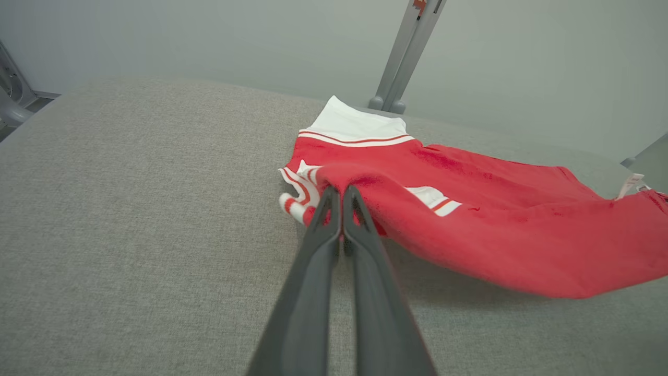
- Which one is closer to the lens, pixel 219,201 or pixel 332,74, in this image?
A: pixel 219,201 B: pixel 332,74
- A
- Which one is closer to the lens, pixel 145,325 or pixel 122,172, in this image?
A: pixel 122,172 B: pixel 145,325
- B
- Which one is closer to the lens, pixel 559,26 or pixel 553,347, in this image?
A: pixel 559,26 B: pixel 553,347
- B
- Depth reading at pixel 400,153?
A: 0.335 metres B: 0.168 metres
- A
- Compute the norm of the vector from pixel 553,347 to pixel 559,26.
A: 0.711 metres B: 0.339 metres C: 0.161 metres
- A
